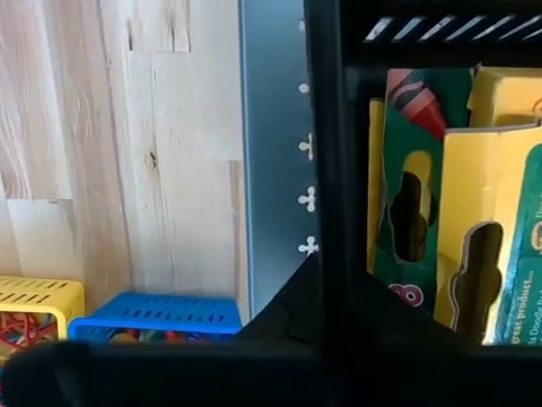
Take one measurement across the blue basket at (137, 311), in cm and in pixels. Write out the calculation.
Actual size ≈ 10.6 cm
Opposite edges: (72, 320), (237, 310)
Size in pixels = √((237 − 72)² + (320 − 310)²) = 165 px
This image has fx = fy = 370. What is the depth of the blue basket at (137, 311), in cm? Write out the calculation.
Distance from the camera = focal length × actual size / size in pixels = 370 × 10.6 / 165 = 23.8 cm
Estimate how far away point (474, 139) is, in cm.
7.1
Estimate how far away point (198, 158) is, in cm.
25.7
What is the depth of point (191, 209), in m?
0.268
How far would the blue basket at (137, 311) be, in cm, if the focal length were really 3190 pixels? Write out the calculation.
Distance from the camera = focal length × actual size / size in pixels = 3190 × 10.6 / 165 = 204.9 cm
